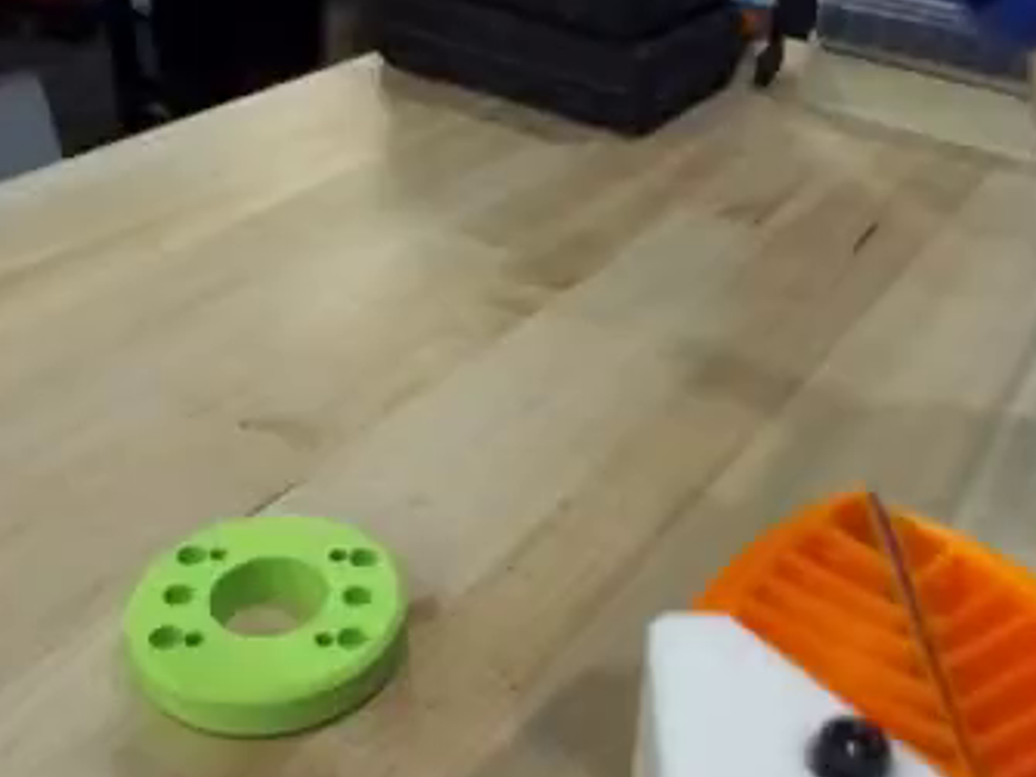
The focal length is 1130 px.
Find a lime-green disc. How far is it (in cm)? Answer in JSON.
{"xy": [267, 608], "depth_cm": 39.3}
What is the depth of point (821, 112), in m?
0.843
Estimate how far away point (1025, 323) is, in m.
0.609
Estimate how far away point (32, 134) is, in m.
1.443
